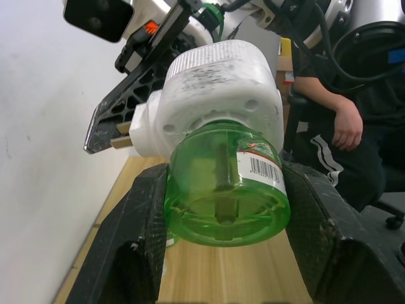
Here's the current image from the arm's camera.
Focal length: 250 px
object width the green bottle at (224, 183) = 3.7 centimetres
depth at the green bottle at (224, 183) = 6.8 centimetres
